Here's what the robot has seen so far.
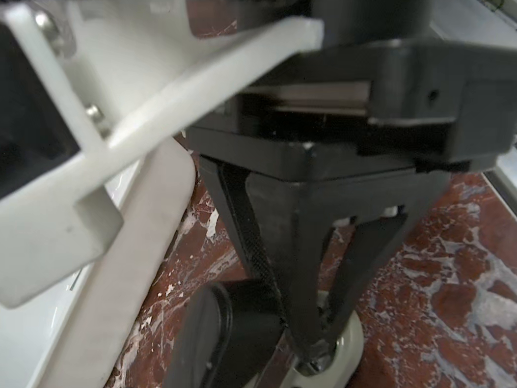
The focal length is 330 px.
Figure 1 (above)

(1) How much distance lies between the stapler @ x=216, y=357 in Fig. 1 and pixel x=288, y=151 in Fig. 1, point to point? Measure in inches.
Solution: 2.7 inches
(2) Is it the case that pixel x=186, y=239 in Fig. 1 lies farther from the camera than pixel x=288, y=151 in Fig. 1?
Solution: Yes
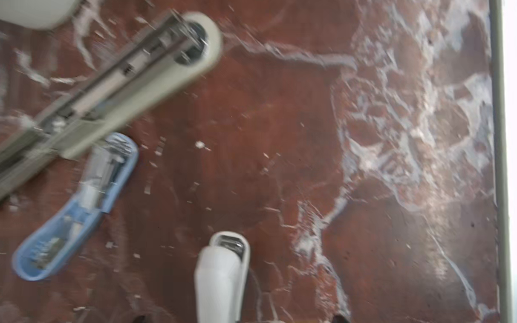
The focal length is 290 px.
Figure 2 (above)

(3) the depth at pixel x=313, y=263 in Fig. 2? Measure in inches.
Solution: 7.6 inches
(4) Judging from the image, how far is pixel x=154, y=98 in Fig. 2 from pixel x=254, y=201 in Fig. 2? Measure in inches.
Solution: 3.9 inches
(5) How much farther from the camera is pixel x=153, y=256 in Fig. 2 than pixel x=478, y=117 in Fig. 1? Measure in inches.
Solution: 5.5 inches
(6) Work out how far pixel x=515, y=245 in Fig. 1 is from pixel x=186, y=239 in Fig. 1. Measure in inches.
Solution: 7.8 inches
